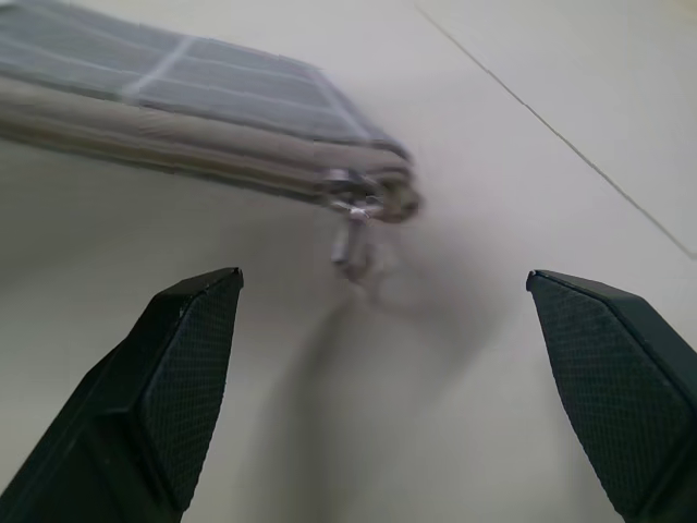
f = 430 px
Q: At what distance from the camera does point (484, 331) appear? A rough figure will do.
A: 12 centimetres from the camera.
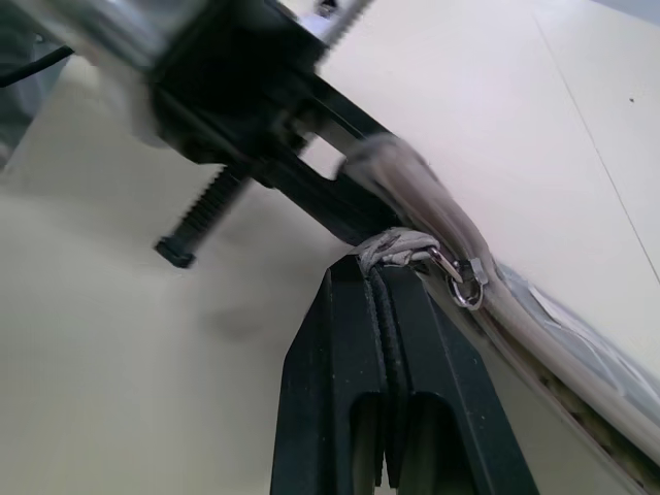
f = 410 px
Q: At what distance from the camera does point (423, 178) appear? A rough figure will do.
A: 10 centimetres from the camera.
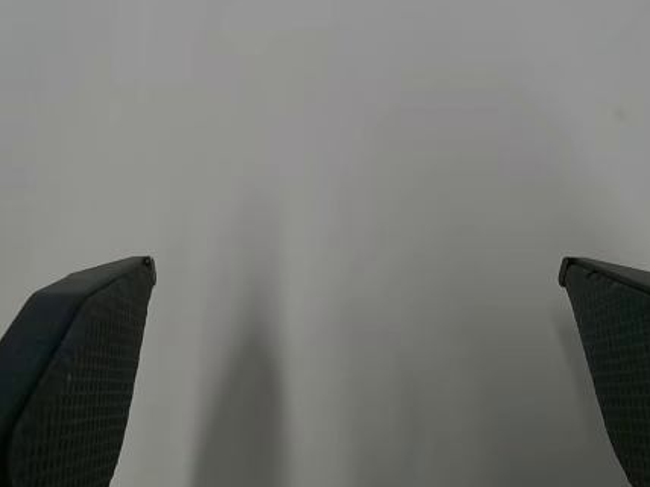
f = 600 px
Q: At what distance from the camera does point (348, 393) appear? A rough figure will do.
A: 12 centimetres from the camera.
